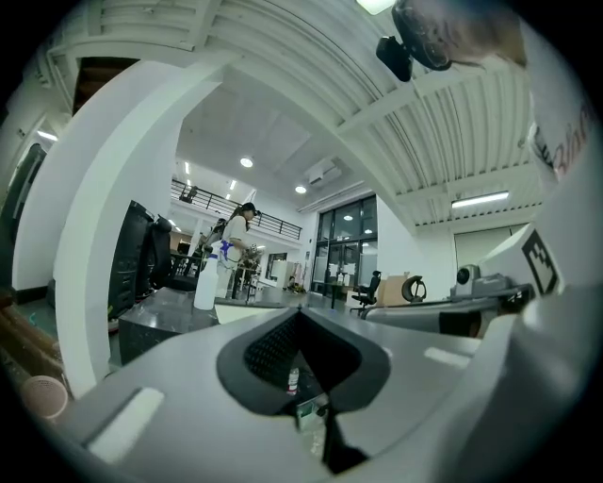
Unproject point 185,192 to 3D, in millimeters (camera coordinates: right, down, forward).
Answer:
(-4687, -1919, 4615)

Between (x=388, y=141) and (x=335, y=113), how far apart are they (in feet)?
2.495

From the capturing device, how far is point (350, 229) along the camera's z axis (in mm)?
5902

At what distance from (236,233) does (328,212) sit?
6203 millimetres

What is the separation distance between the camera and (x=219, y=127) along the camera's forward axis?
3.905 m

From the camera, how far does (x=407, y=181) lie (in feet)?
6.799

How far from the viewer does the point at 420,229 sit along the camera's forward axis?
3.495 metres

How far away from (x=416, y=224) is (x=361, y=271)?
2.494m

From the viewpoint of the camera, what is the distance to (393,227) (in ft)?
13.625

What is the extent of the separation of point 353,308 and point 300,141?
5632 mm

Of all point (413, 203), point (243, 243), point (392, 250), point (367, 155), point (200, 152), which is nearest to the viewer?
point (243, 243)

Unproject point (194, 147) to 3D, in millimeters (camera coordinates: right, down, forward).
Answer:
(-4488, -3893, 4477)

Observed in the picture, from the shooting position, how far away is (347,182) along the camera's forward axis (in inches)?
219.61

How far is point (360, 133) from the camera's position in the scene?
1470 mm

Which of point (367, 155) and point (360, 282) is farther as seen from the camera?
point (360, 282)

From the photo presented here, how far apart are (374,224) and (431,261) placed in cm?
244.7

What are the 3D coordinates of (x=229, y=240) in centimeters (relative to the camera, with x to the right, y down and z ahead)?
(-76.8, -0.6, 141.0)

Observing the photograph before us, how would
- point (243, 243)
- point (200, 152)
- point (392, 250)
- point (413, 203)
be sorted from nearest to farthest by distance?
point (243, 243) < point (413, 203) < point (392, 250) < point (200, 152)

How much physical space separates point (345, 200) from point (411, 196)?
150.36 inches

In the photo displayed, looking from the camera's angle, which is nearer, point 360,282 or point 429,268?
point 429,268

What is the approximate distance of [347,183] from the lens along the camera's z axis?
5572mm

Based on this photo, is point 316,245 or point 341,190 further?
point 316,245

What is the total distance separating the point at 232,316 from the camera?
19.27 inches
